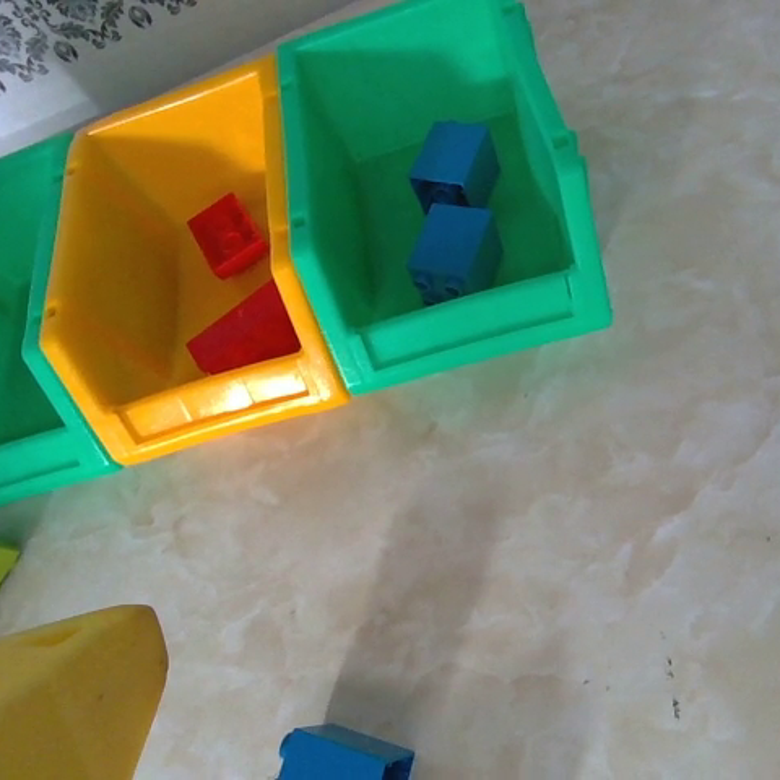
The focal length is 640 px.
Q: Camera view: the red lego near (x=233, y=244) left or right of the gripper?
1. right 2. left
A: 2
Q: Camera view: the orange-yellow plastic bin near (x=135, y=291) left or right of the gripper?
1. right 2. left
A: 2
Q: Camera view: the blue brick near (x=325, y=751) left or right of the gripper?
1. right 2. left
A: 2
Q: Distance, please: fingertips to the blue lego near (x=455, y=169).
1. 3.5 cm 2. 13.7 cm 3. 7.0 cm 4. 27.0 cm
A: 4
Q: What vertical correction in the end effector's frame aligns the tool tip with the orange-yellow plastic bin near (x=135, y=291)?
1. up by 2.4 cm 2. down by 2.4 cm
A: 2
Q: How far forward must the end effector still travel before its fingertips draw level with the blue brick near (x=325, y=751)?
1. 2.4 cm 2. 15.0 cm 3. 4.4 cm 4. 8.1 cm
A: 4
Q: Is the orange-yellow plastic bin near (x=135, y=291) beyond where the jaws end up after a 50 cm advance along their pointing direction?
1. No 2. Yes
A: 1
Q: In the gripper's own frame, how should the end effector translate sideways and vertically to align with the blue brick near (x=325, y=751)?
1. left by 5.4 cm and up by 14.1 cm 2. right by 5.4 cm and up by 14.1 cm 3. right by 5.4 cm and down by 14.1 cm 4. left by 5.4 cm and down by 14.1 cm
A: 4
